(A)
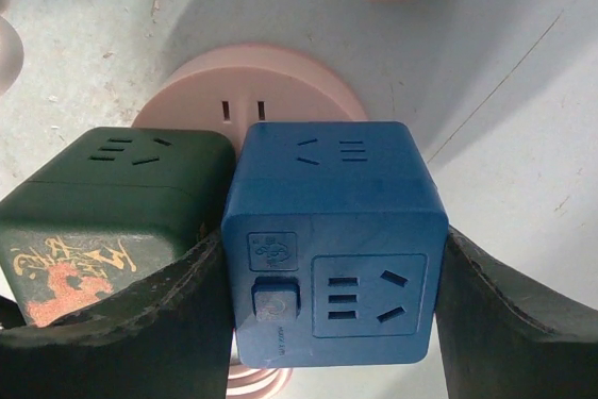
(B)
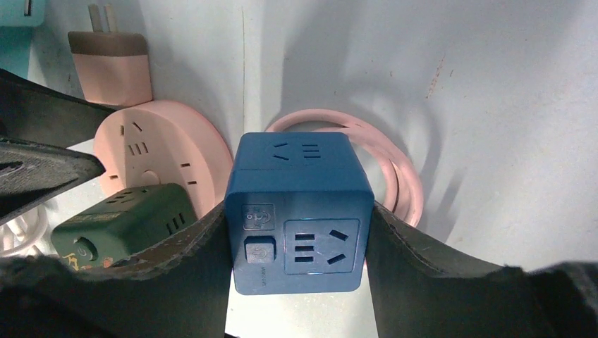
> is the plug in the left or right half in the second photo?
Left.
